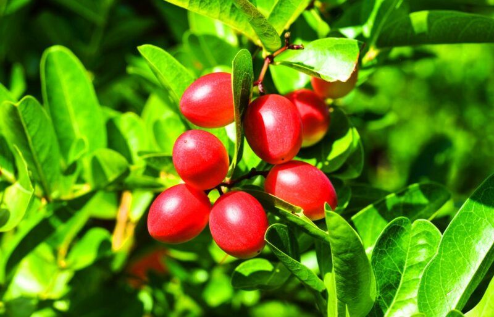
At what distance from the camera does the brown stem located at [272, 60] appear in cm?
25.5
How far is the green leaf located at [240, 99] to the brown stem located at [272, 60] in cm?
3.1
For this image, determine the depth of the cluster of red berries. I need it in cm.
22.6
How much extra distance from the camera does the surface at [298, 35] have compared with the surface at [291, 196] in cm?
5.5
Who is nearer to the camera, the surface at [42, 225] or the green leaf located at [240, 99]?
green leaf located at [240, 99]
